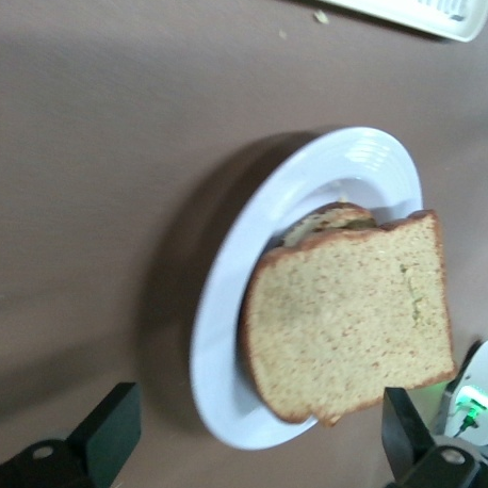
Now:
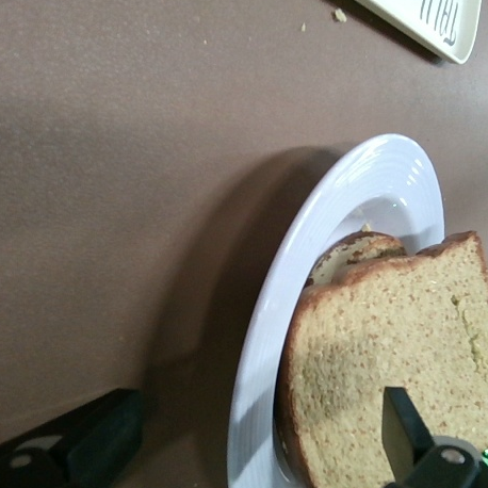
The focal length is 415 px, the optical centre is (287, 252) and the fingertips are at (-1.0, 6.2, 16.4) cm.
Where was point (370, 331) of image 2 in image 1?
[318, 288]
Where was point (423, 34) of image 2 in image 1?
[418, 20]
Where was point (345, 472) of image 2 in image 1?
[286, 387]
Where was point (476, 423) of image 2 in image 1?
[407, 367]
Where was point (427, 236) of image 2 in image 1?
[402, 208]
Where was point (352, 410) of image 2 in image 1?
[296, 345]
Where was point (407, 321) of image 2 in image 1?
[353, 282]
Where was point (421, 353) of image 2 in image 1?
[363, 308]
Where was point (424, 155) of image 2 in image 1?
[395, 141]
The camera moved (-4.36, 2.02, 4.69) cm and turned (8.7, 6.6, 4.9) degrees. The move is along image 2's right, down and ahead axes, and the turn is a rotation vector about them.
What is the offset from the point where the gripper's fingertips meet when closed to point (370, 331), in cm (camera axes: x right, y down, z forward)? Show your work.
Same point in image 1: (318, 288)
Lens distortion: small
With the camera's turn undone = (318, 288) rotated by (-8.7, -6.6, -4.9) degrees = (276, 352)
Parallax in x = 276 − 370 = -94 px
Pixels from centre = 276 − 287 = -11 px
Depth = (focal length × move right − pixels from centre × move ahead) / parallax = (415 × (-4.36) − (-11) × 4.69) / (-94) = (-1809.4 − (-51.59)) / (-94) = -1757.81 / (-94) = 18.7 cm
Right of the camera = (x − centre x) × depth / focal length = (370 − 287) × 18.7 / 415 = 3.7 cm
Down from the camera = (y − centre y) × depth / focal length = (331 − 252) × 18.7 / 415 = 3.6 cm
From the fingertips = (right, down, depth) − fingertips = (3.7, 3.6, 18.7) − (-1.0, 6.2, 16.4) = (4.7, -2.6, 2.3) cm
Is that point where the fingertips would close? no
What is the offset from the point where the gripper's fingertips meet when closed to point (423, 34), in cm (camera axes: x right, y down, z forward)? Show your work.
Same point in image 1: (418, 20)
Lens distortion: small
With the camera's turn undone = (418, 20) rotated by (-8.7, -6.6, -4.9) degrees = (344, 94)
Parallax in x = 344 − 423 = -79 px
Pixels from centre = 344 − 287 = 57 px
Depth = (focal length × move right − pixels from centre × move ahead) / parallax = (415 × (-4.36) − 57 × 4.69) / (-79) = (-1809.4 − 267.33) / (-79) = -2076.73 / (-79) = 26.3 cm
Right of the camera ≈ 8.7 cm
Down from the camera ≈ -14.0 cm
From the fingertips = (right, down, depth) − fingertips = (8.7, -14.0, 26.3) − (-1.0, 6.2, 16.4) = (9.7, -20.2, 9.9) cm
Is that point where the fingertips would close? no
